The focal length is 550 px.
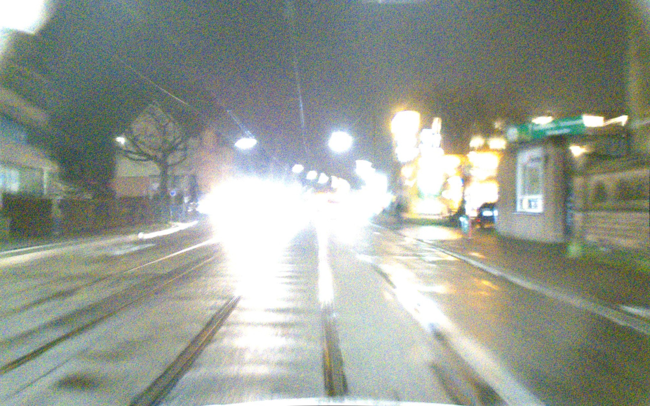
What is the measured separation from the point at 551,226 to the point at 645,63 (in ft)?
24.0

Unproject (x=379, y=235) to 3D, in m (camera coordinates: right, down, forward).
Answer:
(5.47, 3.84, 60.99)

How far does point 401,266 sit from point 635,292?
5.43 m

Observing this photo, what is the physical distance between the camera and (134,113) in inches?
1208

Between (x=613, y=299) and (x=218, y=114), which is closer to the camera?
(x=613, y=299)

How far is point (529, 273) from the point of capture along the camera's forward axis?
38.5ft

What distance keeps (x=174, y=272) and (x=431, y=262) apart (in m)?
6.67

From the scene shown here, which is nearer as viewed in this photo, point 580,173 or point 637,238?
point 637,238

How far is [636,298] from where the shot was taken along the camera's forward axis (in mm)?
8537

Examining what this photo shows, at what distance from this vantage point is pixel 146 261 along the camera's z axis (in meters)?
15.0

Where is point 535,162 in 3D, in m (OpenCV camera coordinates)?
(6.92, -1.19, 18.43)

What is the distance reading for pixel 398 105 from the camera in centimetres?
3569

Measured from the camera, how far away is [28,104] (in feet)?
132

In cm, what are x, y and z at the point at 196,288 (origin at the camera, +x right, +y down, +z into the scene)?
(-243, 154, 990)

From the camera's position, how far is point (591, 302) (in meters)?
8.54

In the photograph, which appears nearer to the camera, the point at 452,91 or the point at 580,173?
the point at 580,173

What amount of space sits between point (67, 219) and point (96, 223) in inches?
171

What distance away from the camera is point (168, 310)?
7.83m

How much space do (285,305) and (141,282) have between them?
4008 millimetres

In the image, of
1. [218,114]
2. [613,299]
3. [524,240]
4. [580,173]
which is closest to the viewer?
[613,299]

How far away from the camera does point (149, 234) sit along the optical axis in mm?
27580

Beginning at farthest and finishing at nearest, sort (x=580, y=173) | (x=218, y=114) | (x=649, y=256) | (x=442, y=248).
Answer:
(x=218, y=114) → (x=442, y=248) → (x=580, y=173) → (x=649, y=256)

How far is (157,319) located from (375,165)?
54544mm
